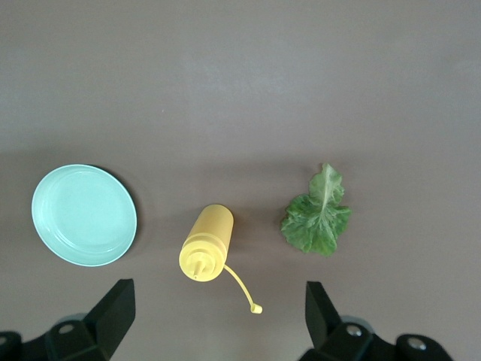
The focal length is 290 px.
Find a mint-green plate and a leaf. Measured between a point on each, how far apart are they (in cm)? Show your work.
Mint-green plate: at (84, 216), depth ≈ 55.3 cm
Leaf: at (313, 225), depth ≈ 52.6 cm
Gap in the image plane ≈ 43.0 cm
Depth gap = 55.3 - 52.6 = 2.7 cm
Total distance = √(gap in the image plane² + depth gap²) = √(43.0² + 2.7²) = 43.1 cm
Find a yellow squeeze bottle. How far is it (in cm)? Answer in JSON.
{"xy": [203, 257], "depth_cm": 37.9}
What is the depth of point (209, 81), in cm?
49.7
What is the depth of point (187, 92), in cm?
50.3
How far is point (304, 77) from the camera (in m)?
0.488
